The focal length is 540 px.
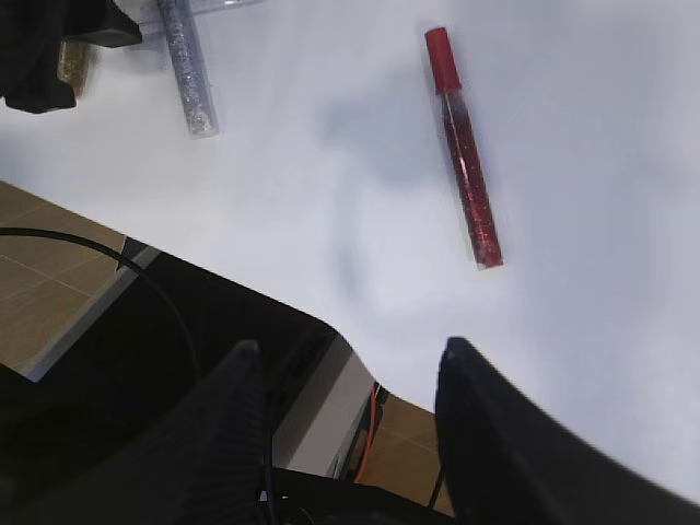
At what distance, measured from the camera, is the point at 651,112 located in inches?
11.03

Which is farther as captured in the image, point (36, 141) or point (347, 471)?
point (347, 471)

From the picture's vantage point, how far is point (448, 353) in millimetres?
111

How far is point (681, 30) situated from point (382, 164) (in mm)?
165

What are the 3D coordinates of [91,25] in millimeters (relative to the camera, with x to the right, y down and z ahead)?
(-118, -98, 245)

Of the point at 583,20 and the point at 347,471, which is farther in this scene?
the point at 347,471

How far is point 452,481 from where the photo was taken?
10.7cm

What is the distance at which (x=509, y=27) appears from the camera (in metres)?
0.285

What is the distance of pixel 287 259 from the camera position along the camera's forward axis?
31.8 centimetres

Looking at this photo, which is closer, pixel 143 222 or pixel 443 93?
pixel 443 93

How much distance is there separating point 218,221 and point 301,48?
111 millimetres

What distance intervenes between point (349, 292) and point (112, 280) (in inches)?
21.64

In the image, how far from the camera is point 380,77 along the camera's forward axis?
297mm

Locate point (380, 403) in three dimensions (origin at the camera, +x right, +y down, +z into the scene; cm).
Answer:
(5.6, 32.6, 108.4)

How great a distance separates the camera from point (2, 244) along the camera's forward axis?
4.359 feet

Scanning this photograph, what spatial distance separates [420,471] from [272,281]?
103.9cm

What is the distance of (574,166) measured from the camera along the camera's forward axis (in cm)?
28.9

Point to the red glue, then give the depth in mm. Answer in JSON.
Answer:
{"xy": [465, 164], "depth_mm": 286}
